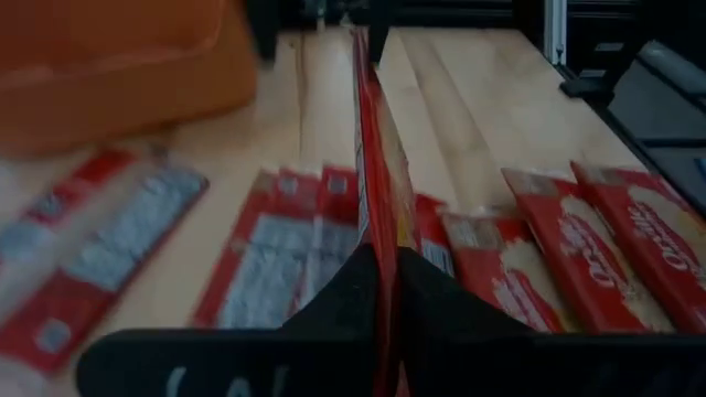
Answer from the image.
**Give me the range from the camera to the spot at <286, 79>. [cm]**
41.9 centimeters

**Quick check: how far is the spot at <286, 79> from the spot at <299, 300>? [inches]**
11.7 inches

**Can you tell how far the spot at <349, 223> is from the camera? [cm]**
23.3 centimeters

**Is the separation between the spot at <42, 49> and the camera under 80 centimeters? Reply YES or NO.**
YES

